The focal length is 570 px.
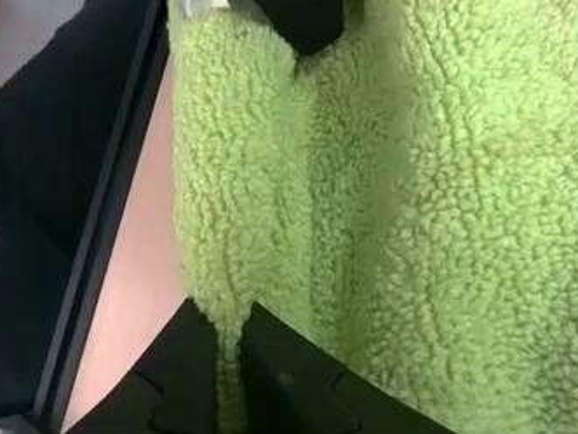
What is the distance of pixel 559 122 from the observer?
0.371 ft

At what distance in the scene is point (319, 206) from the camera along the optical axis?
123mm

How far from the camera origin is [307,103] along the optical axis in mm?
129

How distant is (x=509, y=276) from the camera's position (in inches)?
4.27

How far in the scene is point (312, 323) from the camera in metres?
0.115

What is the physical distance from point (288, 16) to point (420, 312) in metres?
0.063

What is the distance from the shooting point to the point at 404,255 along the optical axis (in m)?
0.113

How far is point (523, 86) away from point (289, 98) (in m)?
0.043

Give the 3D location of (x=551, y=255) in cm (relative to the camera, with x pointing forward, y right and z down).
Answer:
(10.8, 4.5, 0.7)

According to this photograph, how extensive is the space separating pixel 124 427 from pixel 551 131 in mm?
93

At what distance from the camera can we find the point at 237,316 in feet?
0.307

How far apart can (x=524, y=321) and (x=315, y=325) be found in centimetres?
3.7

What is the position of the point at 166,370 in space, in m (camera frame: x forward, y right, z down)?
(0.072, -0.016, 0.020)

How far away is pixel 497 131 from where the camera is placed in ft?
0.371

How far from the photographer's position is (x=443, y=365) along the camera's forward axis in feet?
0.350

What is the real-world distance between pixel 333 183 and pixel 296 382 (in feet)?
0.197

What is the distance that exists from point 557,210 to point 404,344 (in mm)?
36

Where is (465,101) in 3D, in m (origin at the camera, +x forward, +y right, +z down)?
(0.114, 0.032, -0.022)
